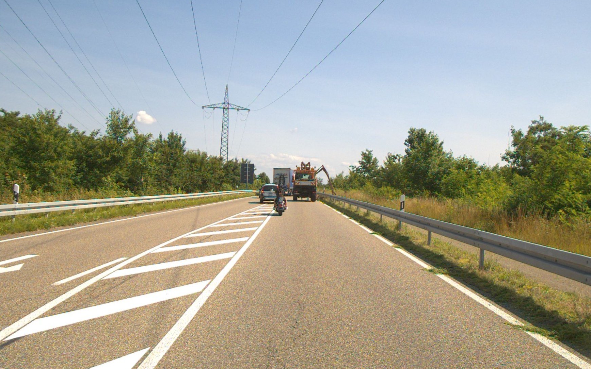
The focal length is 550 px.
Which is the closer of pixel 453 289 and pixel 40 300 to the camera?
pixel 40 300

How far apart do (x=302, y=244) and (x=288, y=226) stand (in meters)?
6.01

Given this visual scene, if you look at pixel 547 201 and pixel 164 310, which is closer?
pixel 164 310

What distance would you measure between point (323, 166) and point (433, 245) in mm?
45839

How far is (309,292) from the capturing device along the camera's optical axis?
7.87 meters

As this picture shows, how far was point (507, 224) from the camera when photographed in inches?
694

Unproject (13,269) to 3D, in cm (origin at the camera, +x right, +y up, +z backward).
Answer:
(-486, -139, -949)

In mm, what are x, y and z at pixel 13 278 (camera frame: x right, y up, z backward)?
(-4440, -1406, -8698)

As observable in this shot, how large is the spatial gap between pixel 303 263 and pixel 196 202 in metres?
28.6

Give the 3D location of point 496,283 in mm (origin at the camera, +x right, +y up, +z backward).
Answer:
(3090, -1450, -8453)

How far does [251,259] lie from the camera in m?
11.4

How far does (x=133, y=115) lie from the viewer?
1509 inches

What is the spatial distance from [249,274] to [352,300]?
253 cm

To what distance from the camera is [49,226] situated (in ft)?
55.8

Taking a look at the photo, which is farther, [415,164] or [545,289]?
[415,164]

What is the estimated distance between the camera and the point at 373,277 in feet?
30.3

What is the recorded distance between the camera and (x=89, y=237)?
15018 mm

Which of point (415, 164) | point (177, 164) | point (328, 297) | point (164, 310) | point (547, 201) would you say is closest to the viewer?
point (164, 310)

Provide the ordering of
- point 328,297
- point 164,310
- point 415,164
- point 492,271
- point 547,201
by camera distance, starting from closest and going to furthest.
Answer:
point 164,310, point 328,297, point 492,271, point 547,201, point 415,164

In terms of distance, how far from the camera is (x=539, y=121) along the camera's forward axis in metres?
34.8

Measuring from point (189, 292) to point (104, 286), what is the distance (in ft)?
4.46

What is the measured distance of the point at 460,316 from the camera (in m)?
6.54

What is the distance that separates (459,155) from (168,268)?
47518mm
